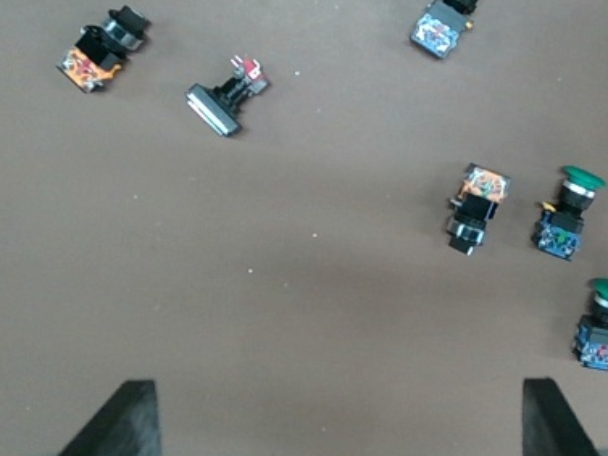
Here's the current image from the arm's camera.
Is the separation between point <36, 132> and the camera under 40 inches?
yep
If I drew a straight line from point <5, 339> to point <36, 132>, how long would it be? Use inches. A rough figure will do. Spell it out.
eight inches
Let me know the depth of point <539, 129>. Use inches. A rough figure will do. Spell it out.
twenty-one inches
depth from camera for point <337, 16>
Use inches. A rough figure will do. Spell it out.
twenty-one inches
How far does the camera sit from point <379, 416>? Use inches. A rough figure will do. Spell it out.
twenty-four inches
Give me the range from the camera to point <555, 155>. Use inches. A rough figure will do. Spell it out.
twenty-one inches
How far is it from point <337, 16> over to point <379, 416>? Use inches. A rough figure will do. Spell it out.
fifteen inches
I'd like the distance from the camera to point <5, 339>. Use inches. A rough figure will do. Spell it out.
twenty-five inches
